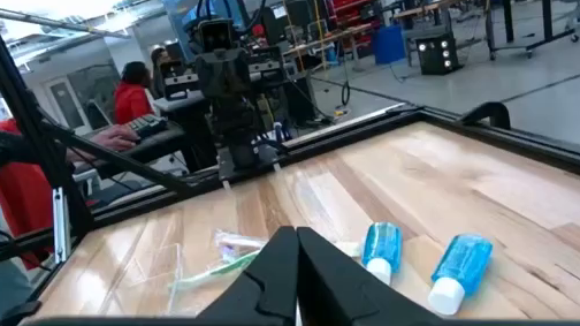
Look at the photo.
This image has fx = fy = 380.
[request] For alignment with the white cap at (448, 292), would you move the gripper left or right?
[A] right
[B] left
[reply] [A]
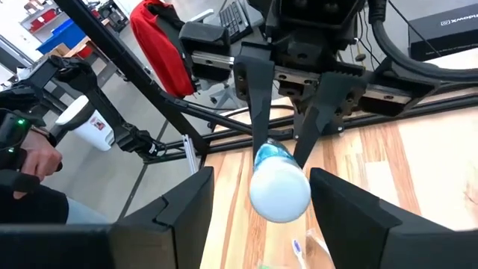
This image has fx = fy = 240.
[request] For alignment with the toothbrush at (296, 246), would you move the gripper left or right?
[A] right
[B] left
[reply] [A]
